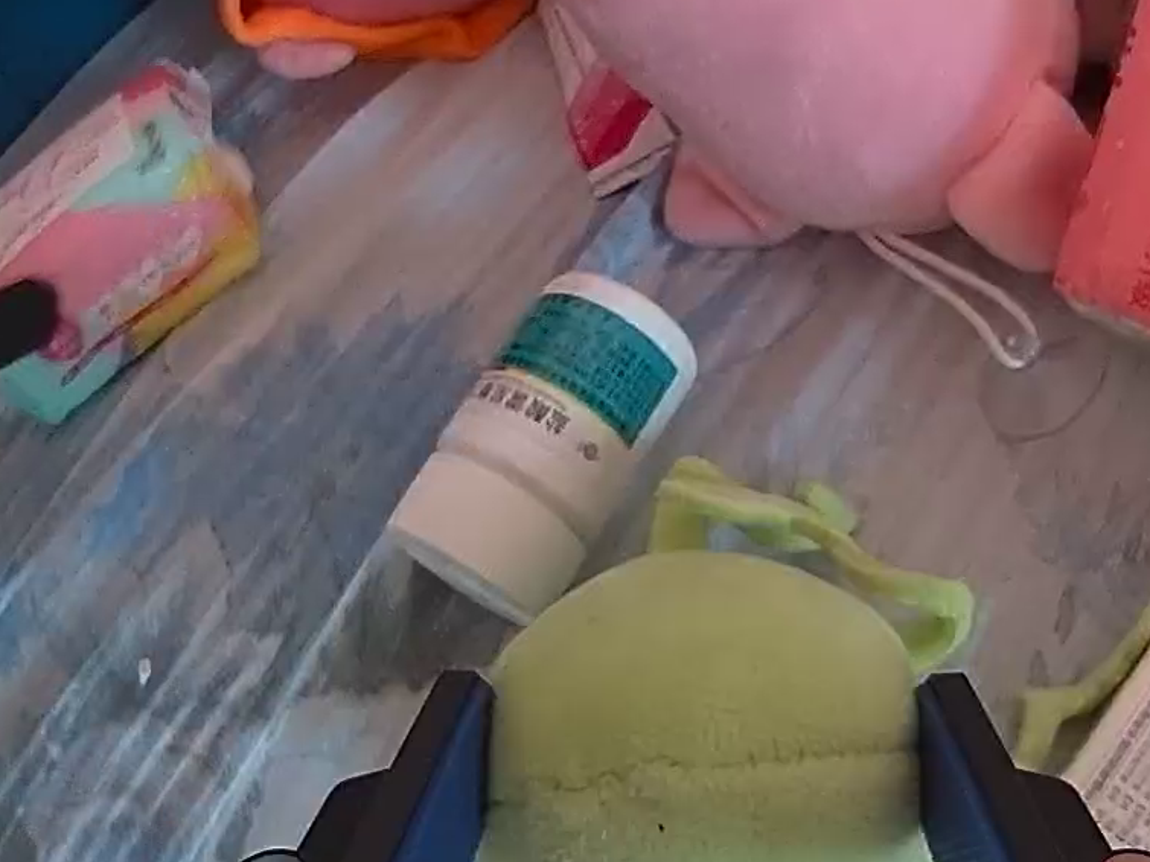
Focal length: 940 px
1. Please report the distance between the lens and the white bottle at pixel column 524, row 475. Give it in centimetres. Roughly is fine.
16 centimetres
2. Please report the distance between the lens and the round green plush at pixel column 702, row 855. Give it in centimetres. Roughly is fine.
10 centimetres
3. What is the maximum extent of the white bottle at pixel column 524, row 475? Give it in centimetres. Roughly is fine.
6 centimetres
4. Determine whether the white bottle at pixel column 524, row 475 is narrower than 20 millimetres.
no
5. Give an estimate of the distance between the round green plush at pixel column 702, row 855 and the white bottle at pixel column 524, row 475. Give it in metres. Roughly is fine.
0.08 metres
